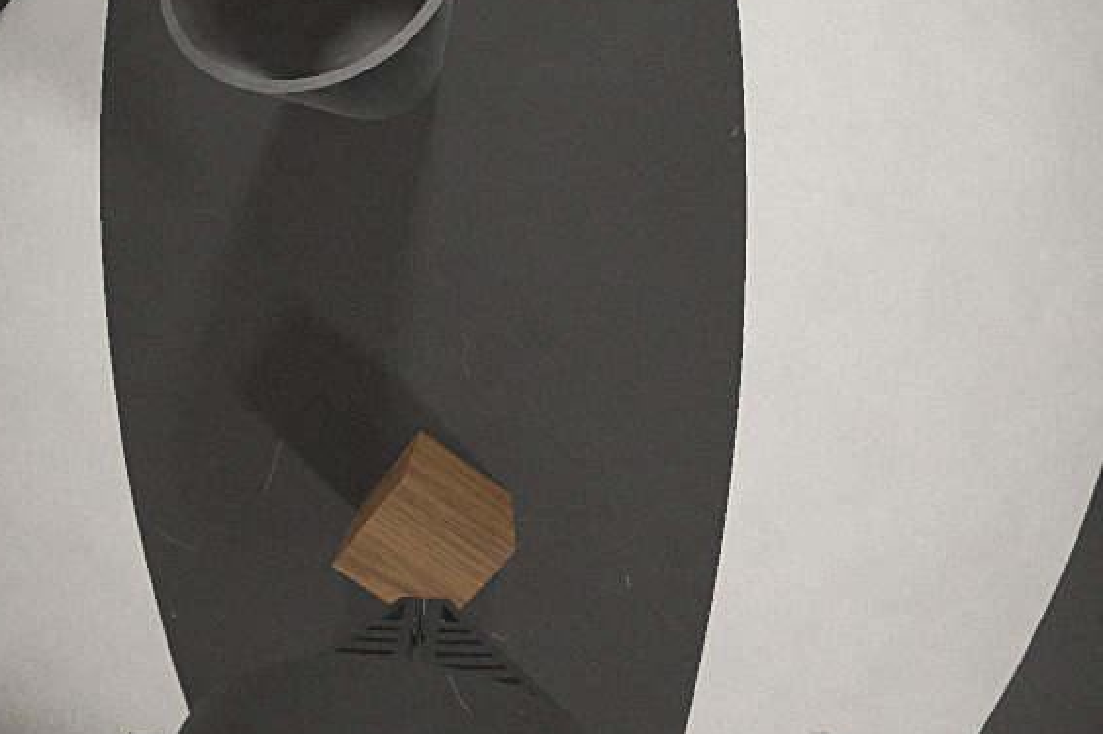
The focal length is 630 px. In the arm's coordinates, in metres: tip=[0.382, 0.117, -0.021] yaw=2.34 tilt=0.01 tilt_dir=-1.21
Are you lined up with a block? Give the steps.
Block: pixel (430, 529)
Going straight down, the gripper lands at: (440, 514)
Offset right in the image ~ -0.004 m
Offset up in the image ~ -0.006 m
Image right, in the arm's axes = (cos(yaw), sin(yaw)) = (cos(2.34), sin(2.34)) = (-0.696, 0.718)
Image up, in the arm's axes = (-sin(yaw), cos(yaw)) = (-0.718, -0.696)
Move = offset right * image right + offset up * image up = -0.004 * (-0.696, 0.718) + (-0.006) * (-0.718, -0.696) = (0.007, 0.001) m
Goal = tip + move = (0.382, 0.117) + (0.007, 0.001) = (0.389, 0.118) m
Length of the move = sqrt(0.007**2 + 0.001**2) = 0.007 m
Lined up (within 0.02 m)? 0.007 < 0.02, so yes
